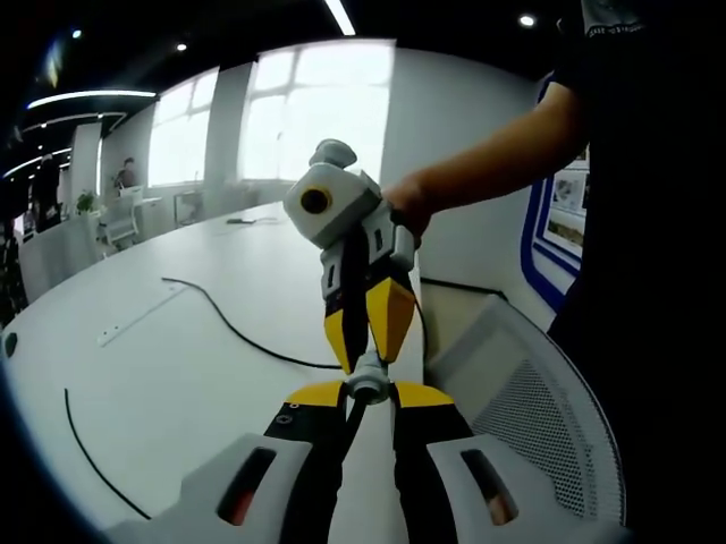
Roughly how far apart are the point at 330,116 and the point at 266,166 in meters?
0.972

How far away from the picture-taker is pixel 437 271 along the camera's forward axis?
2486 mm

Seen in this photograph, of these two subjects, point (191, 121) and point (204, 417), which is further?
point (191, 121)

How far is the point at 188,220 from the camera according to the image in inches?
98.94

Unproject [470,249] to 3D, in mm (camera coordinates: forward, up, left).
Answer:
(2303, 246, -1055)

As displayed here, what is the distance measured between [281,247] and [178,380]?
2.132ft

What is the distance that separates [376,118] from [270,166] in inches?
52.36

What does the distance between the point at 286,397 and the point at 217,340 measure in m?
0.179

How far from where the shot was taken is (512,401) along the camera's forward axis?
207 mm

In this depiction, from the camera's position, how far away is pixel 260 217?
1.319m

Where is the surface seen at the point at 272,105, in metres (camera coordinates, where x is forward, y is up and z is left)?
(2.177, 1.993, 1.123)

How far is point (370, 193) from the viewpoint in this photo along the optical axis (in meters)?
0.194

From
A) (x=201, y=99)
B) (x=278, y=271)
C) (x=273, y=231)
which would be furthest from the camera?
(x=201, y=99)

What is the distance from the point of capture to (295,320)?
0.456m

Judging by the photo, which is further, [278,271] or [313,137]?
[313,137]

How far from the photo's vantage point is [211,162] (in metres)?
2.517

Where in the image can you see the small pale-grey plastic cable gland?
(365, 384)

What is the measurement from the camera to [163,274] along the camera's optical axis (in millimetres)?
524
